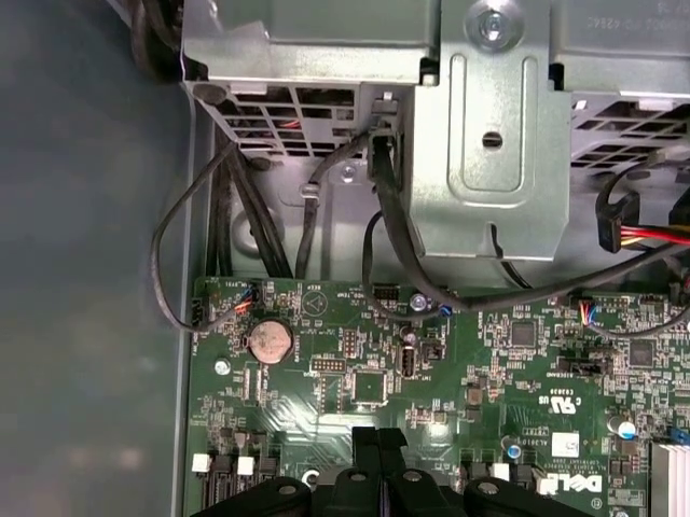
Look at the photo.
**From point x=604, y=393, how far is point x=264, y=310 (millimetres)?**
171

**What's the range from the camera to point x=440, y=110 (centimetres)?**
12.9

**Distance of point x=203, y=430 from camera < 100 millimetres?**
no

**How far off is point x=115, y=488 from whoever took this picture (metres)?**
0.152

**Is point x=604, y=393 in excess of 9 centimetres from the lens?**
yes

